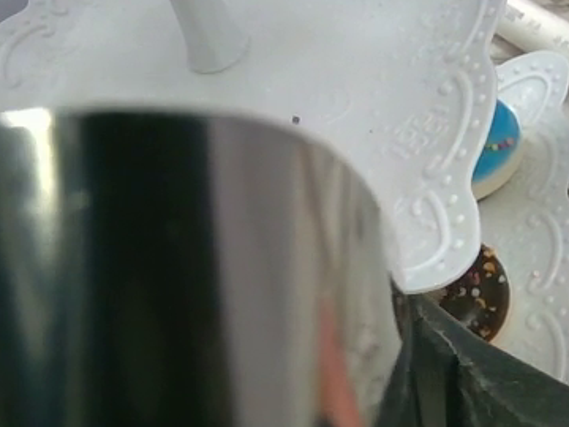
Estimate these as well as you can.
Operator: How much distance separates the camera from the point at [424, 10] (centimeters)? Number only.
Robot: 19.4
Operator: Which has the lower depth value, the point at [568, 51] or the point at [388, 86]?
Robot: point at [388, 86]
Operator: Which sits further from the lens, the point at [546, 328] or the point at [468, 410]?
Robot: point at [546, 328]
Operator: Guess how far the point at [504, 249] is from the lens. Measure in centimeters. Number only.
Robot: 28.5
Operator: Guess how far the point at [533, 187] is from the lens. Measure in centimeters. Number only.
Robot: 30.4
